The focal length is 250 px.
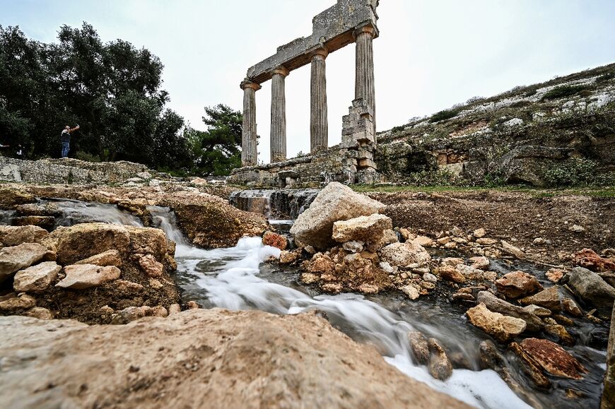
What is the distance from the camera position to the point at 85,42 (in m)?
16.1

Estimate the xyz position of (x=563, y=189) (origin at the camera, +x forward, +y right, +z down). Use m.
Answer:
(4.96, 5.16, -0.30)

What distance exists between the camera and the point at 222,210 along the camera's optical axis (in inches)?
187

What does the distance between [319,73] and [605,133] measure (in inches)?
377

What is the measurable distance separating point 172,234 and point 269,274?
2265 millimetres

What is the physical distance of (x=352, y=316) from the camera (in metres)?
2.22

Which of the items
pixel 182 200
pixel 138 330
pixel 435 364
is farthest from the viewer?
pixel 182 200

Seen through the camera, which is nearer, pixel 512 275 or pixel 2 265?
pixel 2 265

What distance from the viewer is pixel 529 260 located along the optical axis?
303cm

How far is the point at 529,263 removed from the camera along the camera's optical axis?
2977mm

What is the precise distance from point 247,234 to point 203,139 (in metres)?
19.4

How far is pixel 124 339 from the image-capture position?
0.99 metres

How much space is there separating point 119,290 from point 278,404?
197 centimetres

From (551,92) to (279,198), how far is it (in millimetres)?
24927

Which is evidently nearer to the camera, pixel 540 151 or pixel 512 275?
pixel 512 275

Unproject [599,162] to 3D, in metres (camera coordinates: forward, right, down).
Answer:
(5.54, 6.57, -0.94)

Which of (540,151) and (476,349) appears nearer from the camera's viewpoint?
(476,349)

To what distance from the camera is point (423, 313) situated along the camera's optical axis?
222cm

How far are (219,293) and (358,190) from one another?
195 inches

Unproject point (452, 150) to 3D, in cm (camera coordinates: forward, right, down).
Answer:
(771, 454, -169)

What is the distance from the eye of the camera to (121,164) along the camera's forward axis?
10016mm

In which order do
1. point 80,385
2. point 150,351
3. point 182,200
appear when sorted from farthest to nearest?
point 182,200
point 150,351
point 80,385

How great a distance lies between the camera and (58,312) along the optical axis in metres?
1.68
